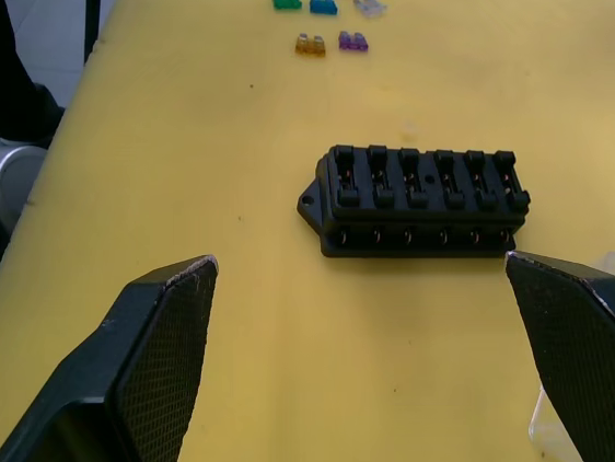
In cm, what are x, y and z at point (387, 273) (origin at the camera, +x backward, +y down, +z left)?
(-19.4, 1.9, -3.7)

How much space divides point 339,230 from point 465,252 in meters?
0.06

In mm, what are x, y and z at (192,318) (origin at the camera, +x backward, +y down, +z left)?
(-85, 17, 23)

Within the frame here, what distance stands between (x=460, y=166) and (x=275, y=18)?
176mm

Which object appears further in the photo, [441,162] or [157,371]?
[441,162]

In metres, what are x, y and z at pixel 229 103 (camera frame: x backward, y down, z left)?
(-0.241, -0.072, 0.044)

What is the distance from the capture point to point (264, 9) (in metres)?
0.29

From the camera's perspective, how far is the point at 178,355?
7.7 cm

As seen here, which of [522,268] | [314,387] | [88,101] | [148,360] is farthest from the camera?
[88,101]

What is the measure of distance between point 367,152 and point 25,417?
15.8cm

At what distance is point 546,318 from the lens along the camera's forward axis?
0.09 metres

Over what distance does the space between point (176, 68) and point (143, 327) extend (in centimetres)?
22.4

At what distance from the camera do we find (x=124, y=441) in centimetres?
5.9

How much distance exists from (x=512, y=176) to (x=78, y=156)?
210 mm

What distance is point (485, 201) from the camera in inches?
7.01

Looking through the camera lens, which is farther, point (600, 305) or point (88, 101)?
point (88, 101)

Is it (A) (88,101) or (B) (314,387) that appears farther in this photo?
(A) (88,101)

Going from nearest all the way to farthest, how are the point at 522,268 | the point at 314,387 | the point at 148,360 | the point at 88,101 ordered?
the point at 148,360, the point at 522,268, the point at 314,387, the point at 88,101

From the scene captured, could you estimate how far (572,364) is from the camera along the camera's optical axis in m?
0.08

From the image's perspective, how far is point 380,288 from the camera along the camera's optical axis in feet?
0.63

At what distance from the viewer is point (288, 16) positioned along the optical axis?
289mm

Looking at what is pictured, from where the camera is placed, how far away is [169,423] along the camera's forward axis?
7.2 cm

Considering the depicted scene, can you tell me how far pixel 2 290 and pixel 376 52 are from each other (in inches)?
9.60
